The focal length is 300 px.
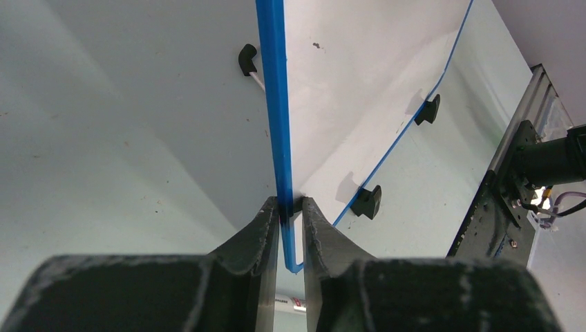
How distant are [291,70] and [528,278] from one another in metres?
0.08

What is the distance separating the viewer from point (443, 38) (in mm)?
268

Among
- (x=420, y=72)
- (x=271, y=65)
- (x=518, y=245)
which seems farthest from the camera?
(x=518, y=245)

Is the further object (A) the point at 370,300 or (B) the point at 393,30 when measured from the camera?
(B) the point at 393,30

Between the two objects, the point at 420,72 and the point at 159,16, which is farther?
the point at 420,72

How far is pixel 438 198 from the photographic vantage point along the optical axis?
1.105 ft

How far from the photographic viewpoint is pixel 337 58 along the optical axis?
0.12 metres

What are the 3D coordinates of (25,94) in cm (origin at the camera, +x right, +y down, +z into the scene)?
(-15.3, -4.1, 16.7)

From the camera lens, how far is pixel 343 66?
0.408 feet

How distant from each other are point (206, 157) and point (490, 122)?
43.8 centimetres

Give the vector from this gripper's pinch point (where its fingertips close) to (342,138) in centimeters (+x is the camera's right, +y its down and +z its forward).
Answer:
(2.7, -3.4, 1.3)

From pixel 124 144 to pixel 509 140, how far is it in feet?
1.73

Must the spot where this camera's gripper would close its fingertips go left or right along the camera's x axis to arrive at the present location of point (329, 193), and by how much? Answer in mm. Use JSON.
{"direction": "right", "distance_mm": 23}

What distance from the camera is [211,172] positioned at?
21.1cm

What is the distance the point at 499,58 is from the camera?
52.5 cm

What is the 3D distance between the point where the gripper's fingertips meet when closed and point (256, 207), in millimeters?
79

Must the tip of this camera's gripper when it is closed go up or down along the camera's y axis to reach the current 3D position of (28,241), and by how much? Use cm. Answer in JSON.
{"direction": "down", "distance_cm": 2.0}

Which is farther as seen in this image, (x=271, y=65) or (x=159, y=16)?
(x=159, y=16)

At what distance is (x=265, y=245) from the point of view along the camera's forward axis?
8.5cm

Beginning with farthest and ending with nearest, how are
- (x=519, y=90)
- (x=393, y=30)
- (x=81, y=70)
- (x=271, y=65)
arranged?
(x=519, y=90)
(x=81, y=70)
(x=393, y=30)
(x=271, y=65)

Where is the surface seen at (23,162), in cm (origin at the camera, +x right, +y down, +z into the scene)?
(-14.7, -0.2, 15.9)

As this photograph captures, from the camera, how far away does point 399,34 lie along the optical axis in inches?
6.57

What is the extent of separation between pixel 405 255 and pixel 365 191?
8.8 centimetres

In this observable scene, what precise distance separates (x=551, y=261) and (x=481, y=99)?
26.4 centimetres

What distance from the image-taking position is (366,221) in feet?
0.90

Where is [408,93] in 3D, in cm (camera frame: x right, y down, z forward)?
(9.4, -6.1, 24.8)

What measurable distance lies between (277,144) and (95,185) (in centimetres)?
12.9
